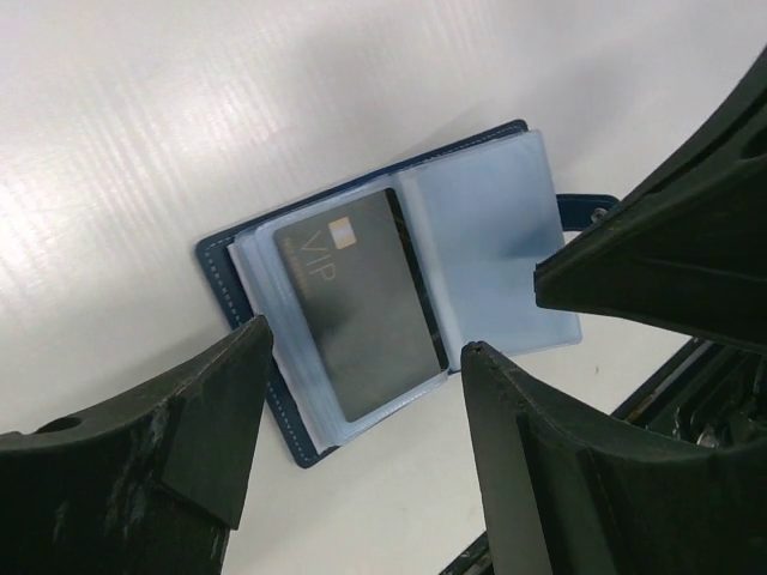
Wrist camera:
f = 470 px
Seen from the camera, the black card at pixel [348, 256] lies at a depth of 18.6 cm.
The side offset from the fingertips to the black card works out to 0.9 cm to the left.
